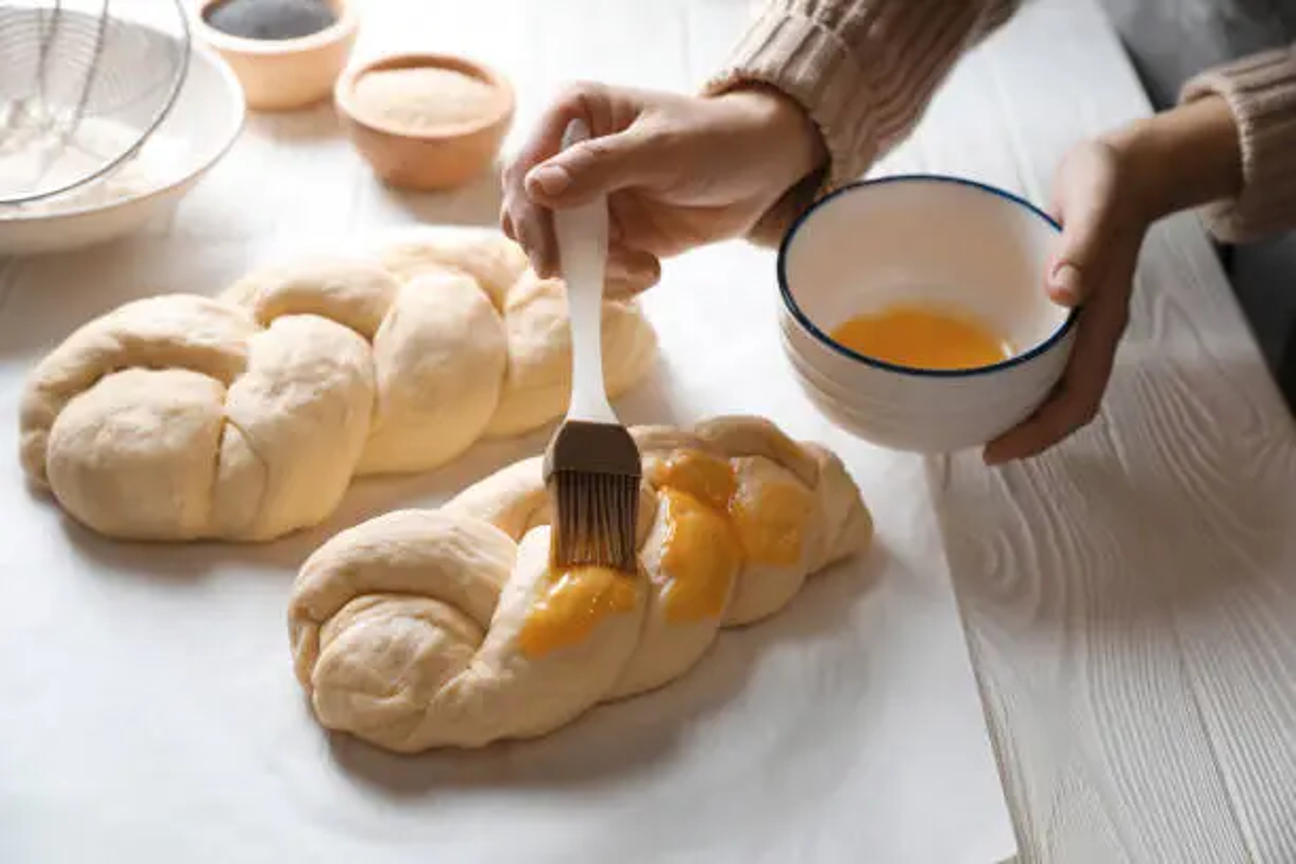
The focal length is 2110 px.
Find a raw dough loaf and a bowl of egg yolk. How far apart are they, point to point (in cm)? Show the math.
Raw dough loaf: pixel (301, 386), depth ≈ 81.4 cm
Bowl of egg yolk: pixel (922, 310), depth ≈ 87.2 cm
Difference in the image plane ≈ 24.9 cm
Depth difference = 87.2 - 81.4 = 5.8 cm
Straight-line distance = √(difference in the image plane² + depth difference²) = √(24.9² + 5.8²) = 25.6 cm
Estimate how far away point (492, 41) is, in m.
1.10
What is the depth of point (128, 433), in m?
0.80
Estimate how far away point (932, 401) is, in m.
0.79
